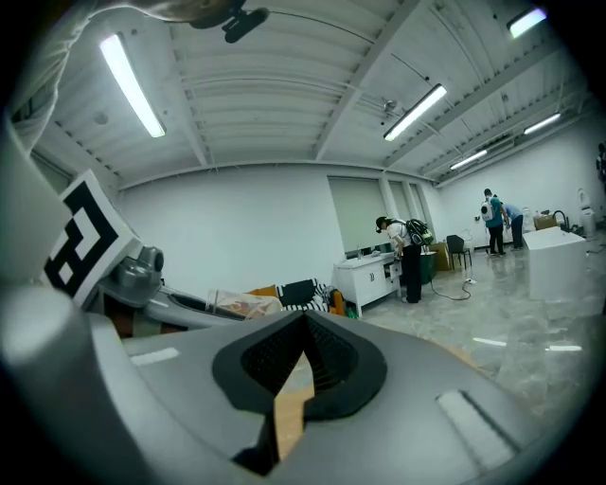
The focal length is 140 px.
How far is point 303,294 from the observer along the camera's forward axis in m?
1.977

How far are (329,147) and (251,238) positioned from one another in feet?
6.693

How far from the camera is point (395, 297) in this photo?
80.98 inches

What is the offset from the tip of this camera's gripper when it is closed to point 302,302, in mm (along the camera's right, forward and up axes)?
(-27, 1788, -831)

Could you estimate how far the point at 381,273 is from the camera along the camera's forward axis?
2.002 m

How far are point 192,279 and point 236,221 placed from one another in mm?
1068

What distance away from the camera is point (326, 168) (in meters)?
2.615

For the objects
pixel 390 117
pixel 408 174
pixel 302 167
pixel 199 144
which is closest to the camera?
pixel 199 144

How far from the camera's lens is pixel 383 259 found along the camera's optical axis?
2.043 m

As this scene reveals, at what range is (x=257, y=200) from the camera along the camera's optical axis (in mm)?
2135

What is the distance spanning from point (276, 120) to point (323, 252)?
205.1 cm

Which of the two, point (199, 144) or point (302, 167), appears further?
point (302, 167)

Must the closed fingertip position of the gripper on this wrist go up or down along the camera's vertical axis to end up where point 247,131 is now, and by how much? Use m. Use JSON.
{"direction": "up", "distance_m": 1.555}

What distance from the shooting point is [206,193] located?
75.72 inches

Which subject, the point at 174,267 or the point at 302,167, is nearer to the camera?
the point at 174,267

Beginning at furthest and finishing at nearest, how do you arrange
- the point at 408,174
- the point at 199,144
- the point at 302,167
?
the point at 408,174 > the point at 302,167 > the point at 199,144

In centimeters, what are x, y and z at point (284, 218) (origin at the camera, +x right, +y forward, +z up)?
(-32.0, 221.0, 32.9)

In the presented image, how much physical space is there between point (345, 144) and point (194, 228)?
2.837 m

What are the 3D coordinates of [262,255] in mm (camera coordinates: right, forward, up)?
(-615, 2027, -233)

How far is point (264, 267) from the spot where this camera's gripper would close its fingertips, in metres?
2.017

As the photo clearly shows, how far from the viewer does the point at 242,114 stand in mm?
1336

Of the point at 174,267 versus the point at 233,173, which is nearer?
the point at 174,267

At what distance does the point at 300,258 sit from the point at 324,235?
0.555m

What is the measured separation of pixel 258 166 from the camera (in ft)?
7.344

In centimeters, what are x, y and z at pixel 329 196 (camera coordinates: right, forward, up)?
(43.6, 251.2, 77.6)

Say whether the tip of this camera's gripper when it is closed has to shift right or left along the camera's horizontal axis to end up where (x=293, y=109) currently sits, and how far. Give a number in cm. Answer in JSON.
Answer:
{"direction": "left", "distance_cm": 14.3}

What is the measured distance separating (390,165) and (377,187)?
591 mm
